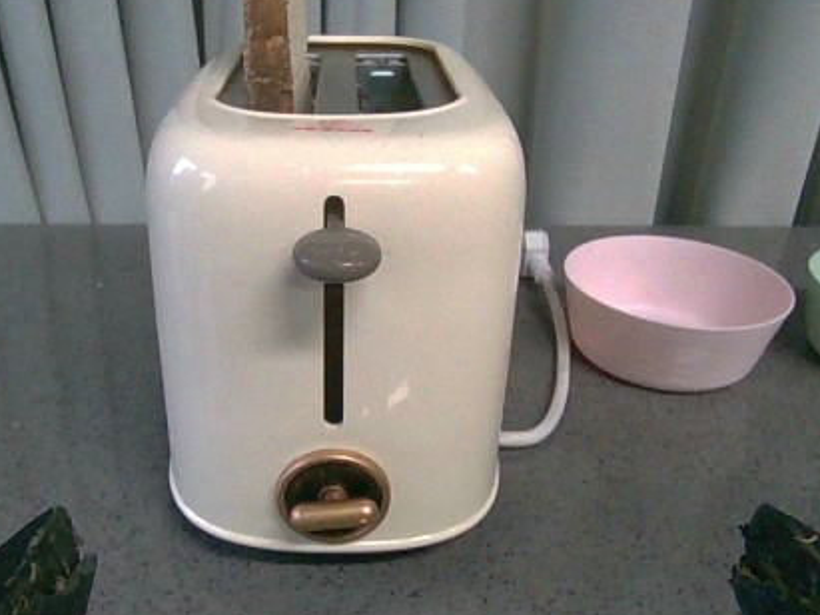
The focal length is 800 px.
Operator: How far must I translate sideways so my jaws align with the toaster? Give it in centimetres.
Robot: left by 0.7
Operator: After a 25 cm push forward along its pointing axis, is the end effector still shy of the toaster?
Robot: No.
